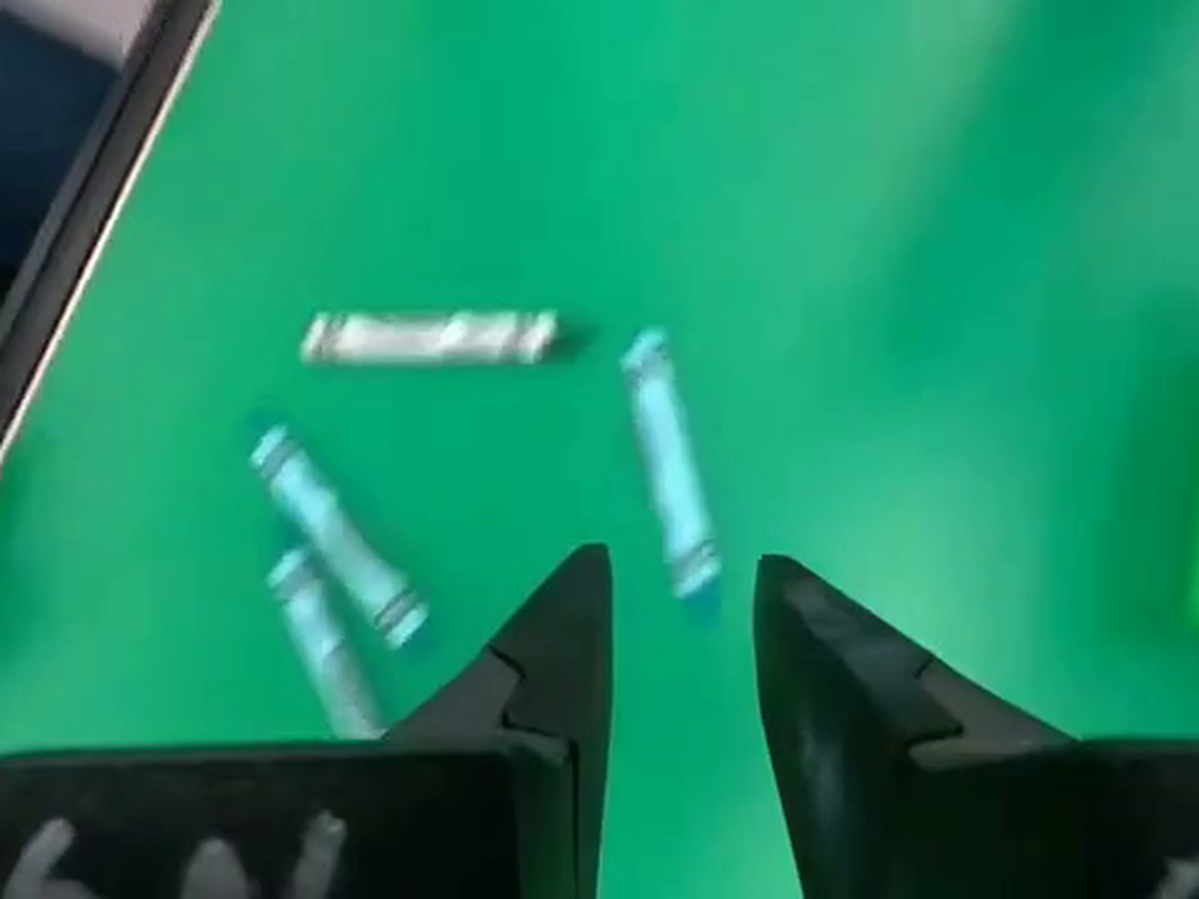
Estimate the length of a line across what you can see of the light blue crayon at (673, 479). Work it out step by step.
True size ≈ 8.4 cm
Opposite edges: (639, 335), (701, 595)
Size in the image = √((701 − 639)² + (595 − 335)²) = 267 px
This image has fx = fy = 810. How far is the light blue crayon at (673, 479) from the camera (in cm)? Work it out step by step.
Distance = focal length × true size / size in the image = 810 × 8.4 / 267 = 25.5 cm
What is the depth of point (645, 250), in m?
0.268
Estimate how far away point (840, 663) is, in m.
0.073
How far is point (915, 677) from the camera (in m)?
0.070
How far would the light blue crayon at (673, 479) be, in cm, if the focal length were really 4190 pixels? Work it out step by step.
Distance = focal length × true size / size in the image = 4190 × 8.4 / 267 = 131.8 cm
